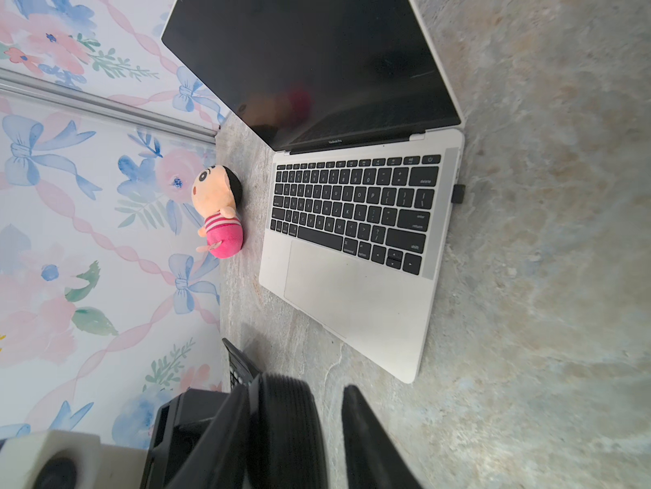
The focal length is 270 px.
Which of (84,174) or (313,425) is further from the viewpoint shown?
(84,174)

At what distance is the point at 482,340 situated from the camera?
227mm

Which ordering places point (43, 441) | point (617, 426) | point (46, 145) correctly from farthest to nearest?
1. point (46, 145)
2. point (617, 426)
3. point (43, 441)

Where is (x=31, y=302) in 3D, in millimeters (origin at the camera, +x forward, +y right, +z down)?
(470, -566, 103)

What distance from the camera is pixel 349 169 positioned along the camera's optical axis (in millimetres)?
330

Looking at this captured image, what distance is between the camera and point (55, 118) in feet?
1.792

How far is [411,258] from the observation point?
0.266 meters

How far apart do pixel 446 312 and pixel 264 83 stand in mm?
280

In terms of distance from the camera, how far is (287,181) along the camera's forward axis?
1.399 feet

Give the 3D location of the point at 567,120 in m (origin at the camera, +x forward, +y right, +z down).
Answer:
(0.198, 0.159, -0.076)

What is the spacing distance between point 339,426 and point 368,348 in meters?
0.112

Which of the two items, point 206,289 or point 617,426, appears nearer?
point 617,426

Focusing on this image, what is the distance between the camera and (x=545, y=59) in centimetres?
20.8

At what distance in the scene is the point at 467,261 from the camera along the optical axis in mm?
238

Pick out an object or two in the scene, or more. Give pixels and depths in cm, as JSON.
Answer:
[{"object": "receiver", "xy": [458, 193], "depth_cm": 24.1}, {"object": "laptop", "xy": [349, 305], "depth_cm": 32.2}, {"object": "keyboard", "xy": [352, 208], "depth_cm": 32.4}]

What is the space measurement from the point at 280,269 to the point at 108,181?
498 mm

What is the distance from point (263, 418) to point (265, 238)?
0.413 meters

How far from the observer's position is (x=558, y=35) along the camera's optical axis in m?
0.203
